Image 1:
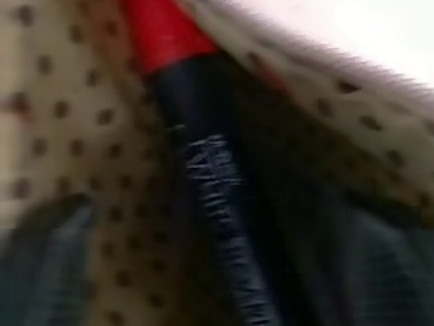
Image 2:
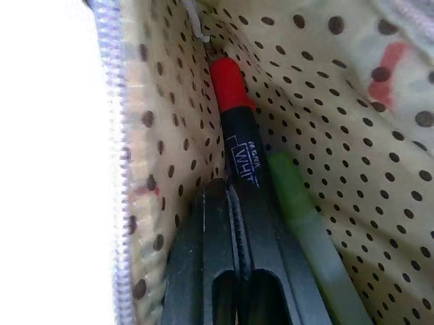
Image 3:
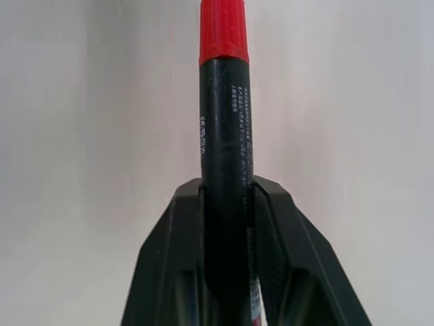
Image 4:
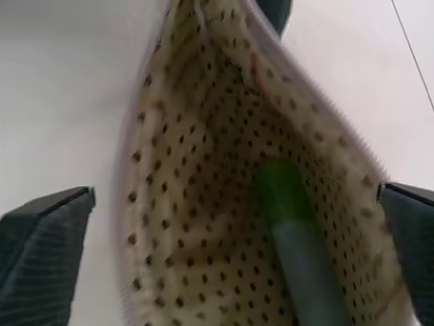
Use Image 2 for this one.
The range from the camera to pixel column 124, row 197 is 6.1 cm.
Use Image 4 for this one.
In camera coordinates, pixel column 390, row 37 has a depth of 39.5 cm.
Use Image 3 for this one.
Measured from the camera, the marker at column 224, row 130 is 8.2 cm away.
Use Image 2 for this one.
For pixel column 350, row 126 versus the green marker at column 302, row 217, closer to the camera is pixel column 350, row 126.
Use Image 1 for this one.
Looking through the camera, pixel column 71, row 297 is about 7.5 cm away.
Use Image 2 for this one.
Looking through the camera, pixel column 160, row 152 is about 6.6 cm away.
